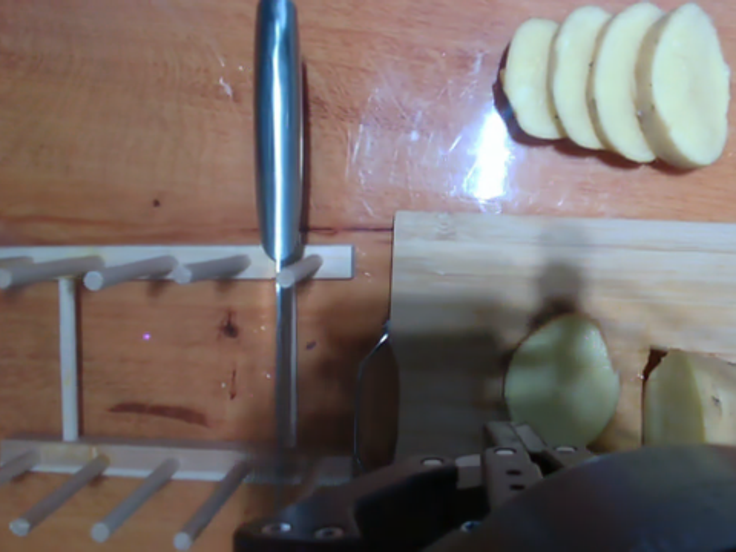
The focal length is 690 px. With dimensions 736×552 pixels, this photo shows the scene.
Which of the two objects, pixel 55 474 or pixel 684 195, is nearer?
pixel 684 195

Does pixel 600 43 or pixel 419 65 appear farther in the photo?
pixel 419 65

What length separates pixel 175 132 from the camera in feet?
1.38

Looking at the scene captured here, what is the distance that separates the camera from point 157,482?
0.39 metres

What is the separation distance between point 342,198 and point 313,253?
0.04 metres

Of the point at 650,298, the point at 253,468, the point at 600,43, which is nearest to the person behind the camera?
the point at 600,43

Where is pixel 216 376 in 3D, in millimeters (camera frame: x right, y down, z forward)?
(-93, 62, 430)

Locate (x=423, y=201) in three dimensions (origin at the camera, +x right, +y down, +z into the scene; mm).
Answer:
(33, -44, 412)

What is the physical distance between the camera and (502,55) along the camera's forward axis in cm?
40.2

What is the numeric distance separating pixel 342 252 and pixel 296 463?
0.13 meters

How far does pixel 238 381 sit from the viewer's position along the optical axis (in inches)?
16.88

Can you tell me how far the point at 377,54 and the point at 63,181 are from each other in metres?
0.20

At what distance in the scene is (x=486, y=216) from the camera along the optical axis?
0.39 m

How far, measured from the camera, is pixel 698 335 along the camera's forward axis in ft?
1.27

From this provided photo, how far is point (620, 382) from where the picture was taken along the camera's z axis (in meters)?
0.39

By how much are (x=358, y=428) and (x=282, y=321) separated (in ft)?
0.26

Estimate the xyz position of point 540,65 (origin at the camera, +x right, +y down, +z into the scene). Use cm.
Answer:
(9.4, -11.4, 37.4)

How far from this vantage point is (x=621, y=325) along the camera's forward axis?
391mm

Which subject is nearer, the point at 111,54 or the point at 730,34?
the point at 730,34

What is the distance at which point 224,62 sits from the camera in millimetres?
415

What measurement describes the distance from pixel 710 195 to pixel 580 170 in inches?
2.99

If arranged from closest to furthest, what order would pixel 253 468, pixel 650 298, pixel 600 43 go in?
pixel 600 43 → pixel 650 298 → pixel 253 468

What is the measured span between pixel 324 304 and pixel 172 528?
0.559 ft
